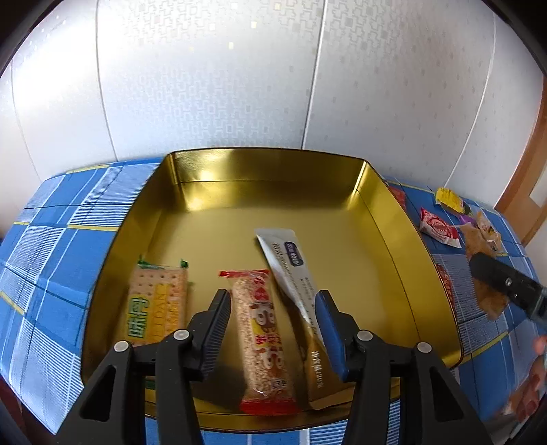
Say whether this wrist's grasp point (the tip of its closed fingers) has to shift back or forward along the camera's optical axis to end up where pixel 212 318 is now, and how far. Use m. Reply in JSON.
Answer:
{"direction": "back", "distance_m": 0.044}

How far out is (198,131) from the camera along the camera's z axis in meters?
0.325

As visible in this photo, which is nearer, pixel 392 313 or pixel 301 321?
pixel 301 321

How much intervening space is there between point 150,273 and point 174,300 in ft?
0.109

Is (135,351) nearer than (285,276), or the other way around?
(135,351)

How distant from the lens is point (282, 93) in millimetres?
280

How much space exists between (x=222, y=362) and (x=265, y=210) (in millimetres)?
174

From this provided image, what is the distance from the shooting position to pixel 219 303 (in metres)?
0.101

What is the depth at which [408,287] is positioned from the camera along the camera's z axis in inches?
7.24

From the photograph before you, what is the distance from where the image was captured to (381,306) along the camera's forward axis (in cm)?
17.8

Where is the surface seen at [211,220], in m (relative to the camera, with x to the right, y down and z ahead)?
(-0.070, -0.020, 0.233)

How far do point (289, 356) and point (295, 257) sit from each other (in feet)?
0.304

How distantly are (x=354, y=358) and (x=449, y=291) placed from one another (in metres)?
0.202

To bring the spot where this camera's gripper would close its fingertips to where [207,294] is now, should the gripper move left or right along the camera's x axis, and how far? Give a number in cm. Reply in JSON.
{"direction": "left", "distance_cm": 5.7}

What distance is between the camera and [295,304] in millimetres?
170

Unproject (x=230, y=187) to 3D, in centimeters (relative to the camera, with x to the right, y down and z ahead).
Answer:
(-5.8, -6.9, 27.5)

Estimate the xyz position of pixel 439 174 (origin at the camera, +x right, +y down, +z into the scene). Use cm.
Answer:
(40.8, -15.6, 37.3)

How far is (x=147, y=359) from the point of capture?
6.1 cm

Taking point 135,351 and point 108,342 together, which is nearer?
point 135,351

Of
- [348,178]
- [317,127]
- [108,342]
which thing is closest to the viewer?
[108,342]

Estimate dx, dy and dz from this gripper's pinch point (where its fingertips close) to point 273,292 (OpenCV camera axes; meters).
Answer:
(0.001, 0.014, 0.053)

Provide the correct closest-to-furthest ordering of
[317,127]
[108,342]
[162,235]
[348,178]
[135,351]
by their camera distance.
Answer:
[135,351]
[108,342]
[162,235]
[348,178]
[317,127]

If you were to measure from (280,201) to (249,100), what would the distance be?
188 mm

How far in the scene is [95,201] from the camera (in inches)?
9.63

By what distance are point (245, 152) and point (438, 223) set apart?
306 mm

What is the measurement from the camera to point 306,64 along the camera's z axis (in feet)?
0.787

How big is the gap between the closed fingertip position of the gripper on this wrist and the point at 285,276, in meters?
0.043
